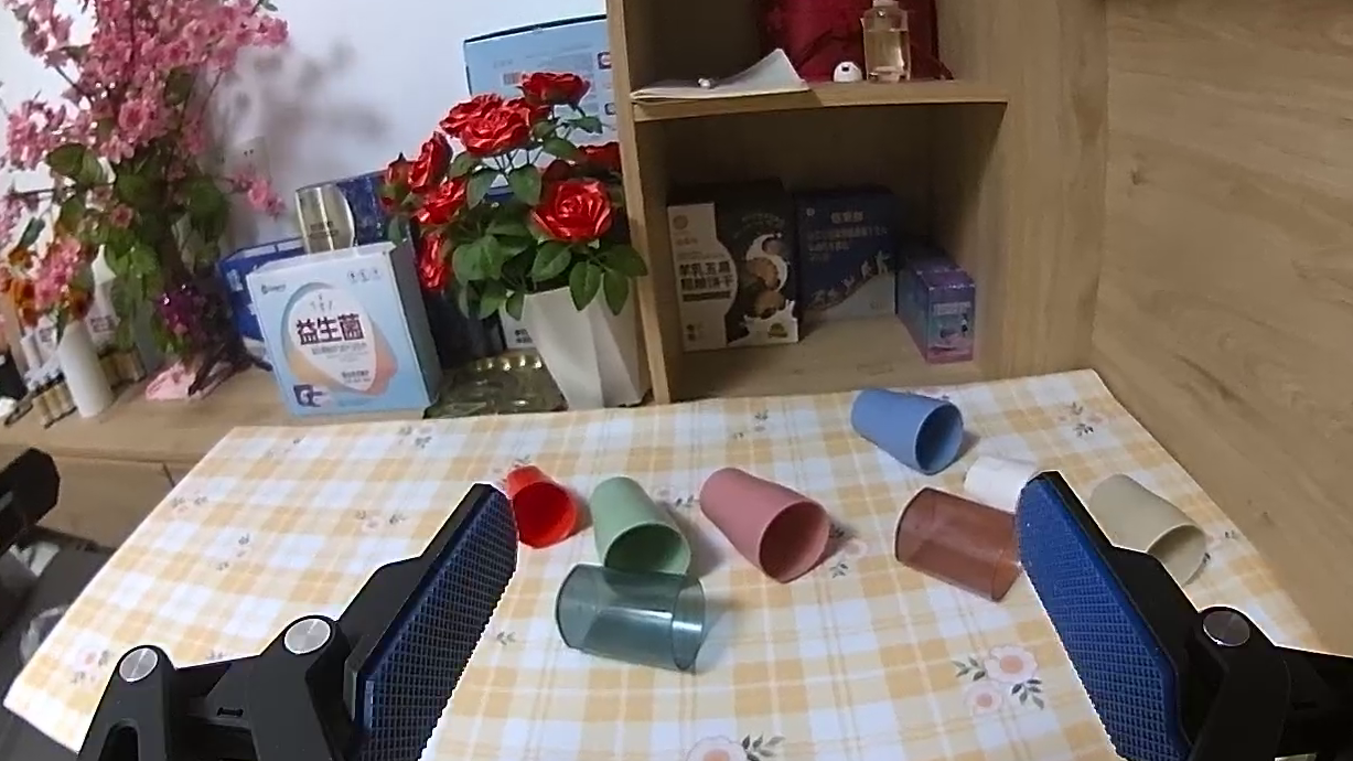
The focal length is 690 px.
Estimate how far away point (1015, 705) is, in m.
0.381
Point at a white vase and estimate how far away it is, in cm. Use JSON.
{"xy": [591, 352], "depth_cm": 79.7}
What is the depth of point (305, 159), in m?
1.030
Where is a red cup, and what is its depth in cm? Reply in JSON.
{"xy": [541, 506], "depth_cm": 59.0}
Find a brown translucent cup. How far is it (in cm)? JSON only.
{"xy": [958, 542], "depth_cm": 48.0}
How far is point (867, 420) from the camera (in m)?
0.686
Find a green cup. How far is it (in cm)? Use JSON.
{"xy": [634, 536], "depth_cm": 53.9}
